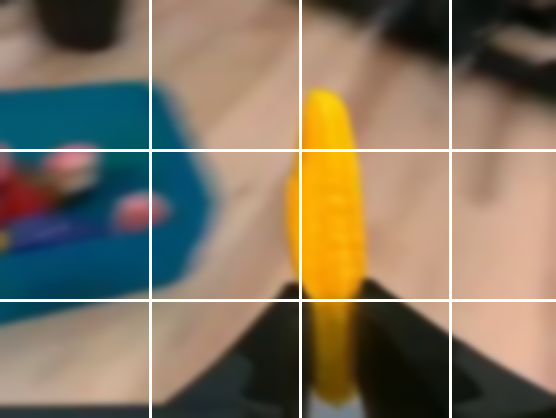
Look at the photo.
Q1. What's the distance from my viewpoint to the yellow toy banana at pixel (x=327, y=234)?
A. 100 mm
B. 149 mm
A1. A.

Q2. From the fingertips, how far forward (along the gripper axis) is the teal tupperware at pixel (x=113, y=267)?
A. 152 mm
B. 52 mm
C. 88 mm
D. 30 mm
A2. A.

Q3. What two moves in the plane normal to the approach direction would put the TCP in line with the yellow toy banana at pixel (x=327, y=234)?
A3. 1 mm to the left; 17 mm up

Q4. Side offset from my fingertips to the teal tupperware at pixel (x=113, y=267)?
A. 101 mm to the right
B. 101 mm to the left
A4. B.

